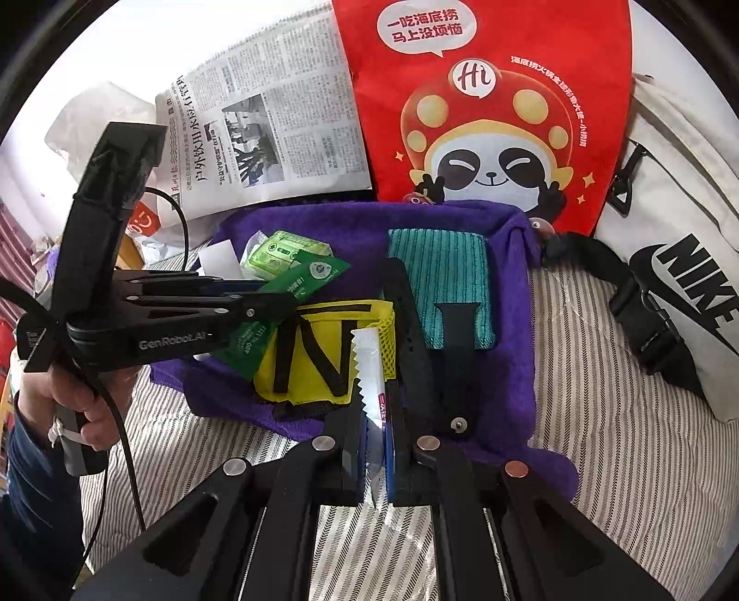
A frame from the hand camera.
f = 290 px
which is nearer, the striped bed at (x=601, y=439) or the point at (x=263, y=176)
the striped bed at (x=601, y=439)
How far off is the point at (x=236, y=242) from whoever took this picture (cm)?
approx. 30.7 centimetres
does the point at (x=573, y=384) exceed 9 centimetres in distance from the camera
yes
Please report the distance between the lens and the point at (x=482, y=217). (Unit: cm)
approx. 22.8 centimetres
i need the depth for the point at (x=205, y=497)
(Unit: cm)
approx. 5.0 centimetres
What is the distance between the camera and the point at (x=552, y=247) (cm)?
approx. 21.9 centimetres
